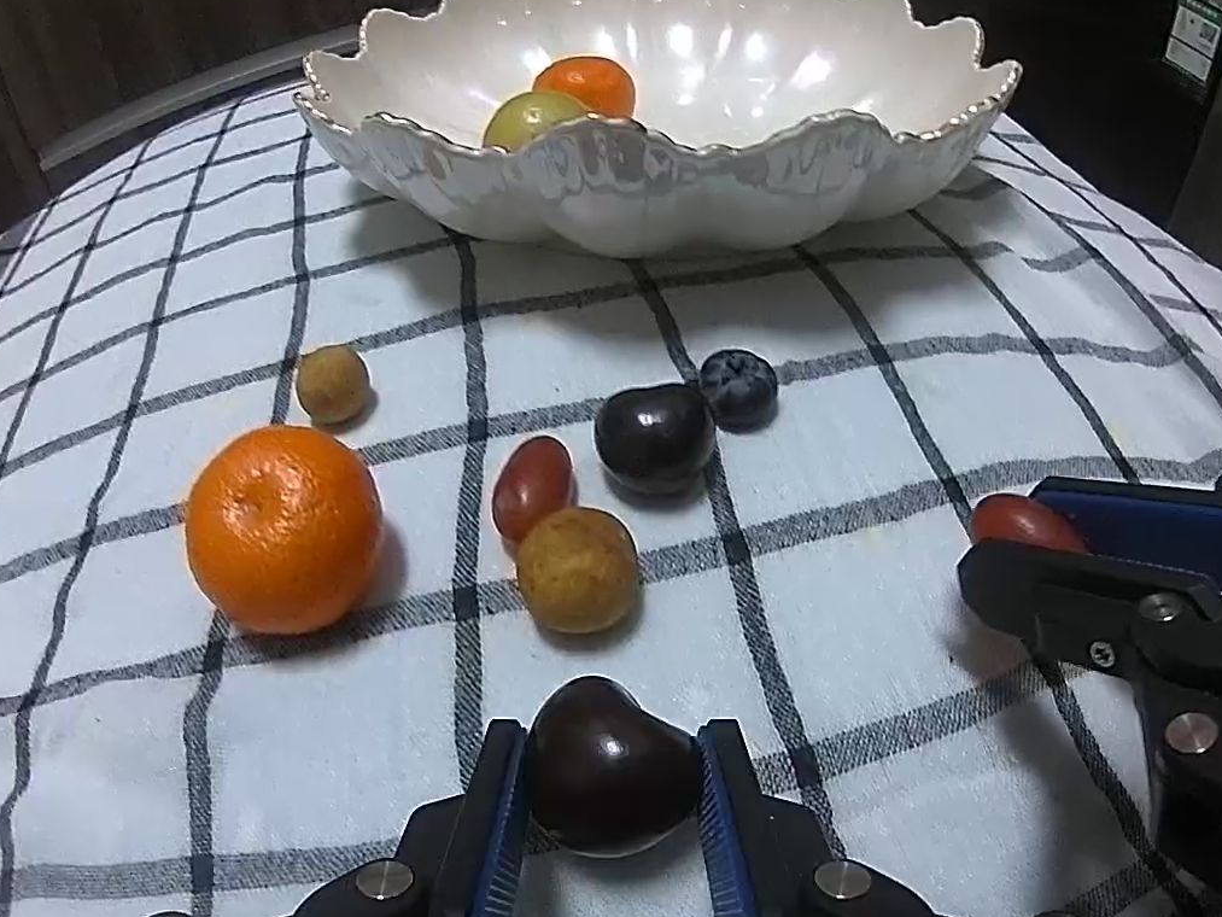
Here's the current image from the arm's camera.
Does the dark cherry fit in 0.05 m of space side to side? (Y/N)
Y
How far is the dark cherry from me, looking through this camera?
0.104 m
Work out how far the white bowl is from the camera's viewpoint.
0.173 m
